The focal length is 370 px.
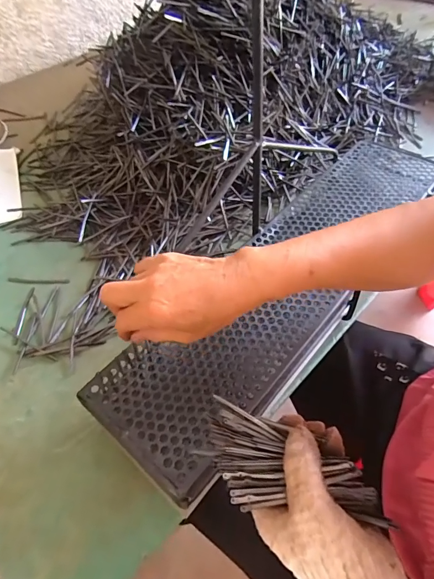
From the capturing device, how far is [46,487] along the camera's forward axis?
15.76 inches

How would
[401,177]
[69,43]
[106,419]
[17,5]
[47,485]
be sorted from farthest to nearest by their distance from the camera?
[69,43], [17,5], [401,177], [47,485], [106,419]

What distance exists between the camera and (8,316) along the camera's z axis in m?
0.54

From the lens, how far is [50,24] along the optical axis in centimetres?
99.2

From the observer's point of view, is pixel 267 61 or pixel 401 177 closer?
pixel 401 177

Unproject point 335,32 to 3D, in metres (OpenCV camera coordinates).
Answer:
(0.261, -0.567, 0.797)

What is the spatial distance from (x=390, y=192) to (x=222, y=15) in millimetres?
418

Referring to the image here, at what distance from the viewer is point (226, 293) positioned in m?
0.30

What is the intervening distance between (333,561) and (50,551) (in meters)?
0.28

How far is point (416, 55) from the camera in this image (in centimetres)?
103.4

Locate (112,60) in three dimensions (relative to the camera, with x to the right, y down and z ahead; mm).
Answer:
(-184, -403, 634)

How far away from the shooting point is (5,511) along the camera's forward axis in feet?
1.27

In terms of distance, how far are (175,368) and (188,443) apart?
77 mm

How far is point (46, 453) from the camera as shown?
423 mm

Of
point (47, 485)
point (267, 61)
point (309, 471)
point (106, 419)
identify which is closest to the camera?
point (309, 471)

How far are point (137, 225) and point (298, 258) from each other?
379 millimetres

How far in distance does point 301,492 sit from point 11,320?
0.46m

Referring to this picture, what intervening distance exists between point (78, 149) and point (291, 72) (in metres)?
0.46

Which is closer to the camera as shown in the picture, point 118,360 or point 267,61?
point 118,360

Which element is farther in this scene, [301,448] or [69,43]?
[69,43]

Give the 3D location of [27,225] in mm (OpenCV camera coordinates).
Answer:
(-336, -115, 648)

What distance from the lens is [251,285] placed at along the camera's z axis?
303 mm

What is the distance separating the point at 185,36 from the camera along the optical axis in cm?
62.0
